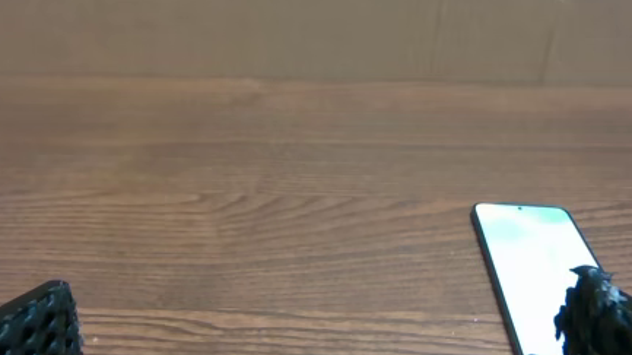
teleop check: sideways distance from claw to the phone @ (533, 246)? In m, please. Leave out the unit. Positive means right.
Answer:
0.165
how much further does the gripper need to advance to be level with the phone @ (533, 246)
In m, please. Leave out the unit.
Answer:
0.202
